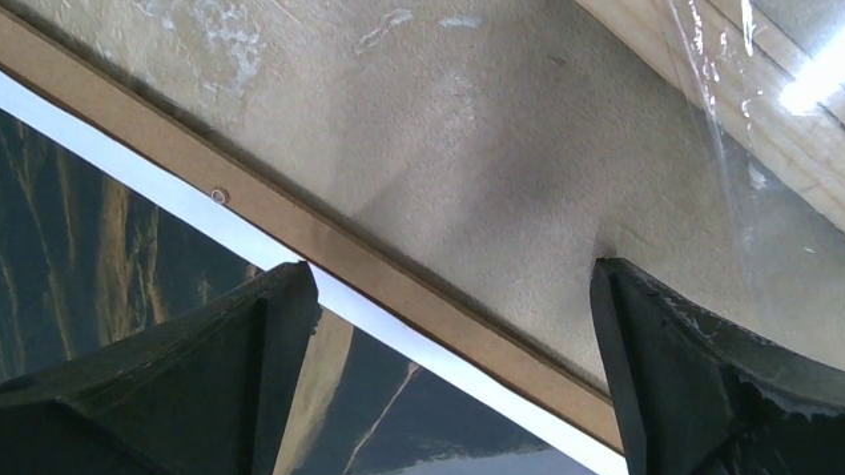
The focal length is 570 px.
Give me the side offset to the backing board @ x=112, y=108, measured from the fingertips.
[a] 9.2 centimetres right
[b] 9.2 centimetres left
b
The backing board @ x=112, y=108 — how far ahead of the fingertips along the approach axis?
[a] 3.4 centimetres
[b] 1.8 centimetres
[c] 0.5 centimetres
[d] 0.9 centimetres
a
